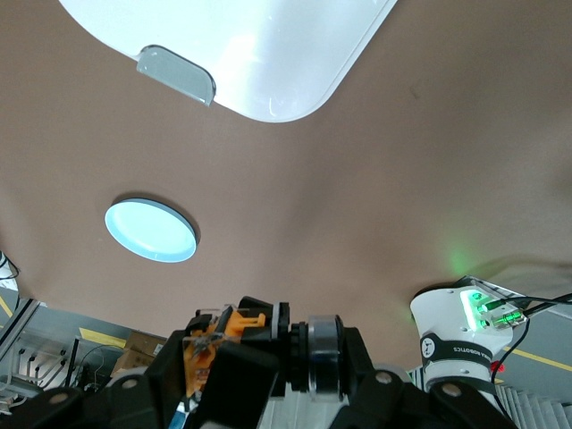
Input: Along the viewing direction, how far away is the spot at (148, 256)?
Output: That's 0.769 m.
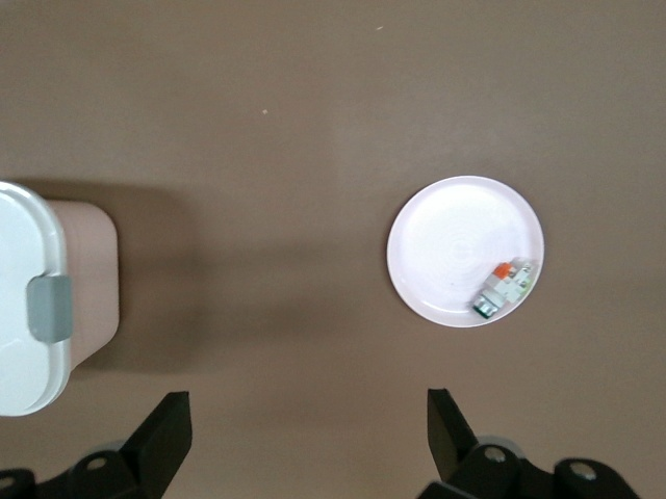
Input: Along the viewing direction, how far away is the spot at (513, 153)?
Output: That's 0.480 m.
